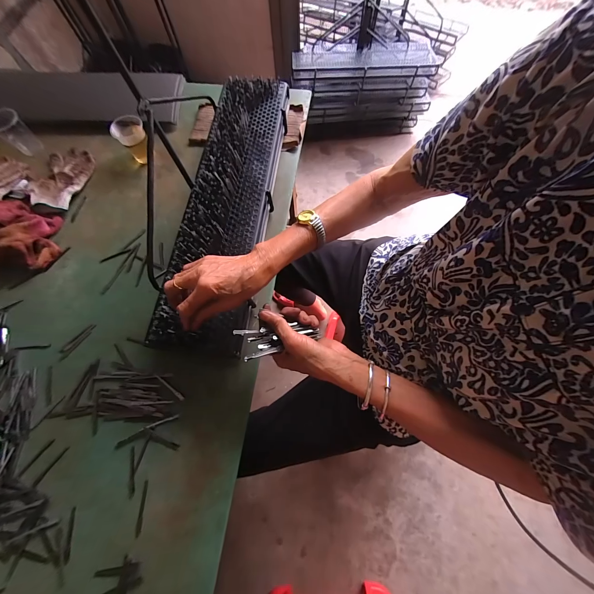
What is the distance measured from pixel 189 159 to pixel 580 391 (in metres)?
0.759

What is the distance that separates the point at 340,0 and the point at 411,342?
2.092m

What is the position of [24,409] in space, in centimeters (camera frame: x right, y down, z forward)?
(-45.6, 18.8, 43.1)

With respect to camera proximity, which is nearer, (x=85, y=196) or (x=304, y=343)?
(x=304, y=343)

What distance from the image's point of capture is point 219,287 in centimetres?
32.1

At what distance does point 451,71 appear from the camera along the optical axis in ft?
4.895

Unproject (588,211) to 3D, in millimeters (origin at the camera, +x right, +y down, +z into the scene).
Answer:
(177, -52, 157)

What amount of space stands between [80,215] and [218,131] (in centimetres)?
35.7

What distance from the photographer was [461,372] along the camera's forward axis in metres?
0.281

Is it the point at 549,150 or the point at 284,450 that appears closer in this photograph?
the point at 549,150

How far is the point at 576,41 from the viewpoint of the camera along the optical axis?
0.161m

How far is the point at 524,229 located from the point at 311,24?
2190mm

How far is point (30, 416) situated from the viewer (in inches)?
16.86

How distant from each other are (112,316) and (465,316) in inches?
21.99

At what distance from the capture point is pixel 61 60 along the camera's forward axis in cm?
108.1

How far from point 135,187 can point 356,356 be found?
1.991ft

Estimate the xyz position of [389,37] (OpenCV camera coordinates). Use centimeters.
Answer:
(48.1, -134.2, 133.5)

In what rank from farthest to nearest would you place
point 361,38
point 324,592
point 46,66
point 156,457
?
point 361,38
point 46,66
point 324,592
point 156,457

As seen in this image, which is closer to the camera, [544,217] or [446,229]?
[544,217]

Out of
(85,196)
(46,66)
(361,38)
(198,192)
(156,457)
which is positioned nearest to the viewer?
(156,457)

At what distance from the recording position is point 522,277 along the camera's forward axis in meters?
0.205

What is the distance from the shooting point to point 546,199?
0.569 ft

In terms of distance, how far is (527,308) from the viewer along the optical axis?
7.62 inches
